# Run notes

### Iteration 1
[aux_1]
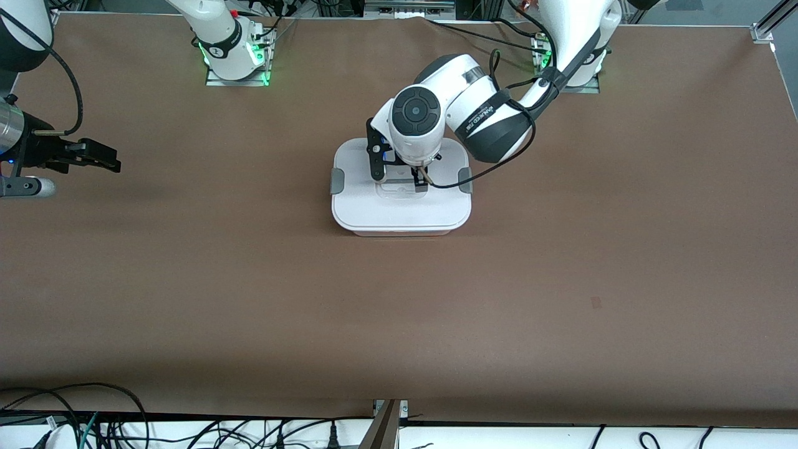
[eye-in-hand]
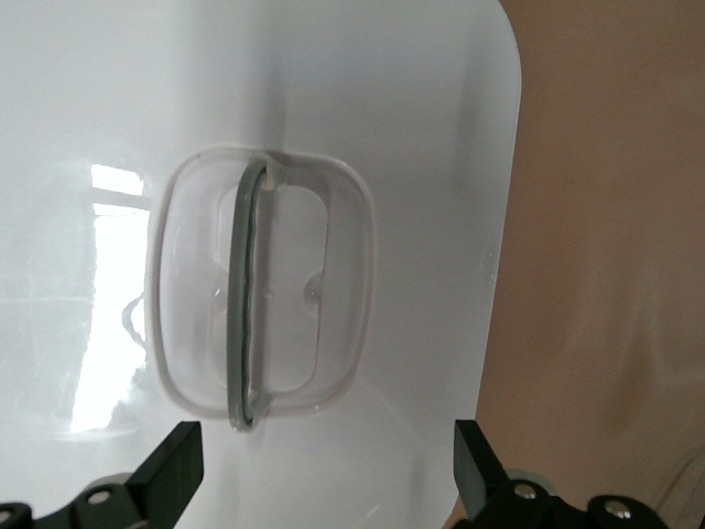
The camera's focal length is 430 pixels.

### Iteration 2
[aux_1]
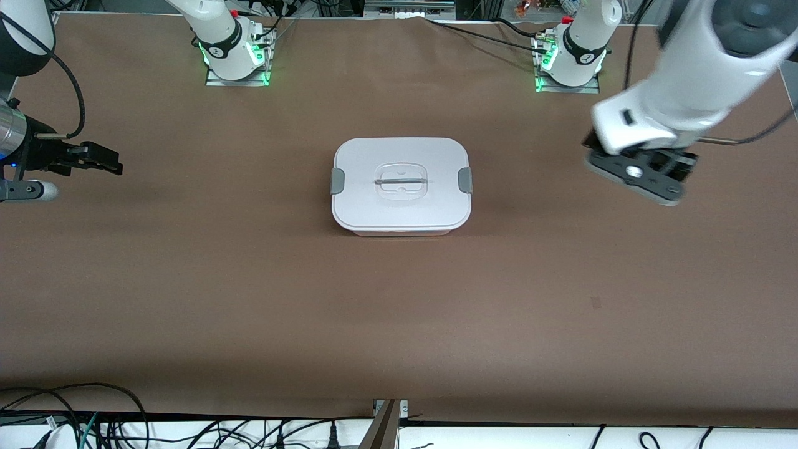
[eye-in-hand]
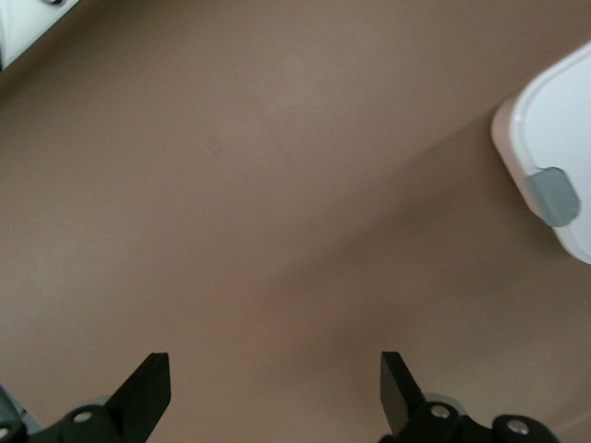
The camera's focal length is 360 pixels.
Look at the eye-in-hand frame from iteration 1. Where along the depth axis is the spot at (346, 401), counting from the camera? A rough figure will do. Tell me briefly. 28 centimetres from the camera.
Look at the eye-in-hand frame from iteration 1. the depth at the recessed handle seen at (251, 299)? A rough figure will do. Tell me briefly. Roughly 25 centimetres.
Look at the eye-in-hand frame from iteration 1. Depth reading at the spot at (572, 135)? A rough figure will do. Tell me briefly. Somewhere near 31 centimetres.
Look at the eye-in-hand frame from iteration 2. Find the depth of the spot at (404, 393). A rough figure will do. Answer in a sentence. The spot at (404, 393) sits about 12 centimetres away.
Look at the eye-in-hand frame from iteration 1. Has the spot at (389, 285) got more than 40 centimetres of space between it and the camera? No
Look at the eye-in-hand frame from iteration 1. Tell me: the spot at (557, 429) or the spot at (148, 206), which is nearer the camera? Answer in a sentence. That would be the spot at (148, 206).
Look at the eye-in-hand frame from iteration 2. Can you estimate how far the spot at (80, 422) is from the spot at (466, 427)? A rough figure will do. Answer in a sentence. That's roughly 11 centimetres.
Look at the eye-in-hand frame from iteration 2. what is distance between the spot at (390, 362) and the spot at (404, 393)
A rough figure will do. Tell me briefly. Straight line: 2 centimetres.
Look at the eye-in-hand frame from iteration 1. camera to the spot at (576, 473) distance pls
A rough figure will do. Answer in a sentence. The camera is 38 centimetres from the spot at (576, 473).
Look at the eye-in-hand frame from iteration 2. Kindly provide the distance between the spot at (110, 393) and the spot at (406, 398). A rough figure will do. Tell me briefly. About 56 centimetres.
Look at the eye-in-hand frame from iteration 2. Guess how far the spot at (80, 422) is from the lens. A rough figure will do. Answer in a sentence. The camera is 10 centimetres from the spot at (80, 422).
